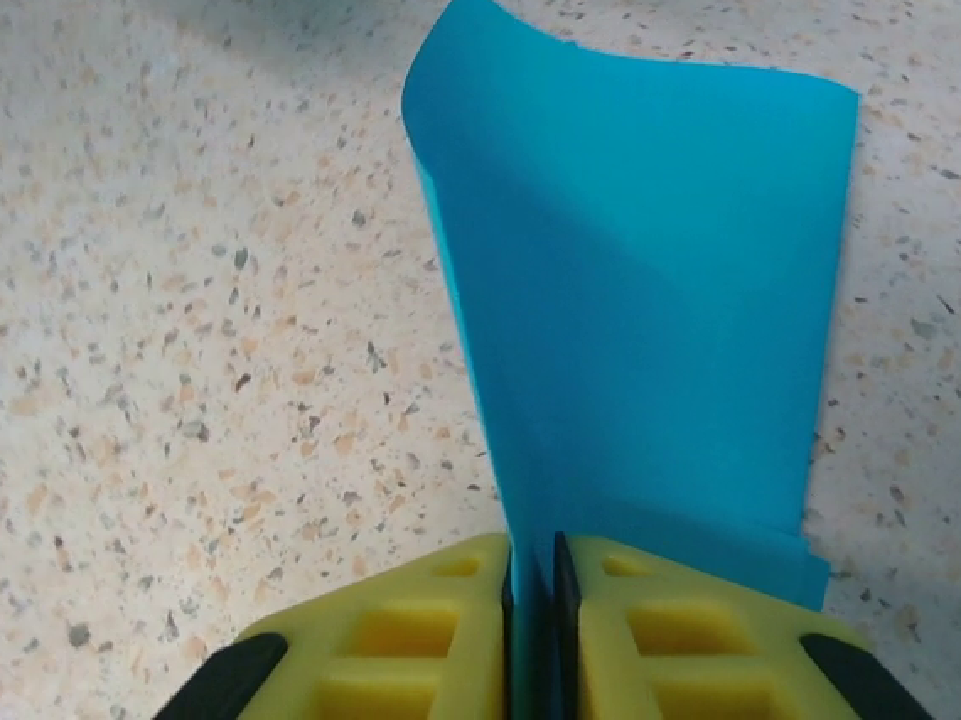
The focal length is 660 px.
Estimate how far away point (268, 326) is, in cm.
13.3
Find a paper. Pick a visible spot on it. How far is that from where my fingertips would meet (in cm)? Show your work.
Where the fingertips would meet: pixel (539, 567), depth ≈ 9.3 cm
Paper: pixel (638, 213), depth ≈ 13.4 cm
Ahead = object depth - fingertip depth = 13.4 - 9.3 = 4.1 cm
Right of the fingertips ≈ 2.0 cm
Down from the fingertips ≈ -5.7 cm
Straight-line distance = sqrt(ahead^2 + right^2 + down^2) = sqrt(4.1^2 + 2.0^2 + (-5.7)^2) = 7.3 cm
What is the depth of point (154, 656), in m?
0.105
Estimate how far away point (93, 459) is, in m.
0.122
